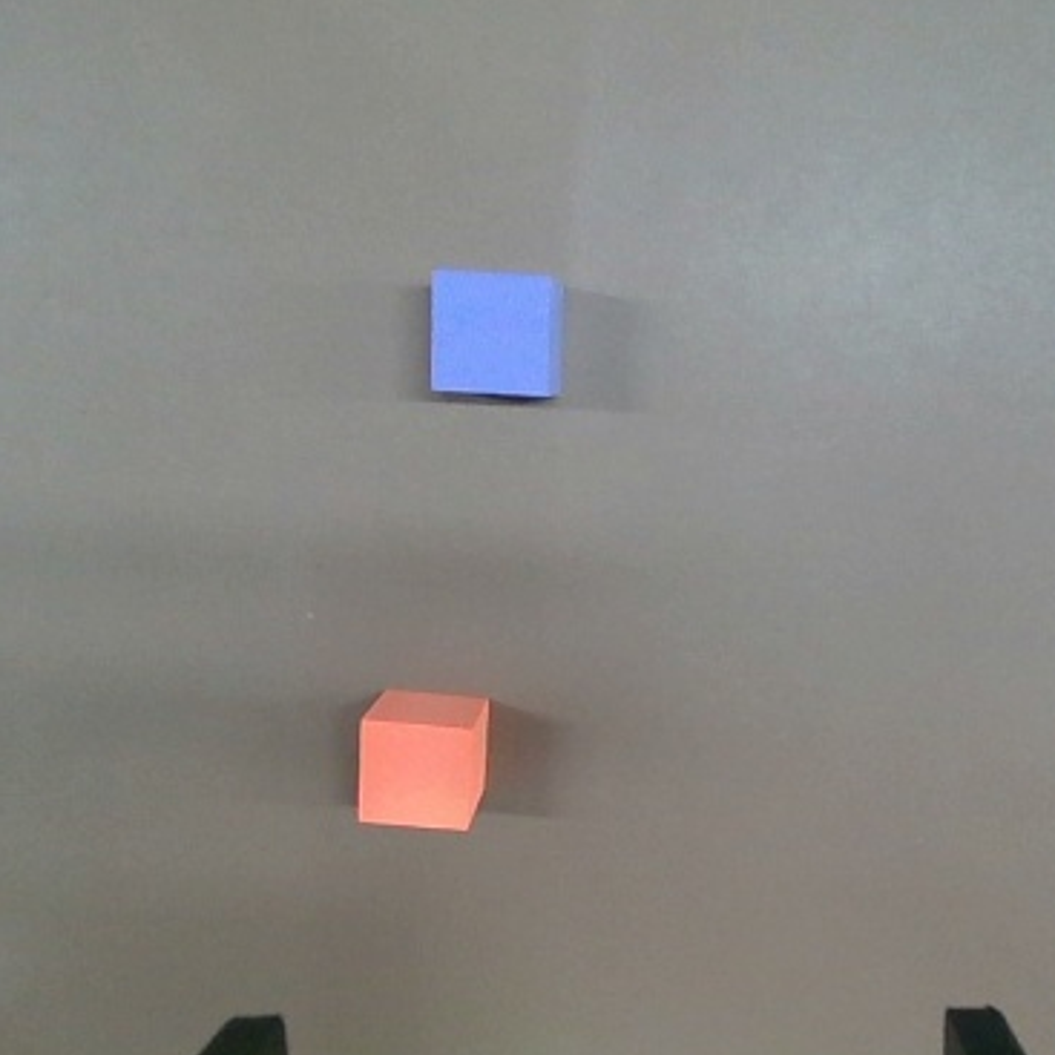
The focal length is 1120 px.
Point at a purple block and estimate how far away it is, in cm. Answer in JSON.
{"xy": [490, 329], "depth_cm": 56.5}
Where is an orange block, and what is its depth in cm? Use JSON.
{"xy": [421, 760], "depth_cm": 61.5}
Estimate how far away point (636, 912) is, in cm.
70.0
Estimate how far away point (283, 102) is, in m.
0.591
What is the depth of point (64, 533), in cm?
64.6
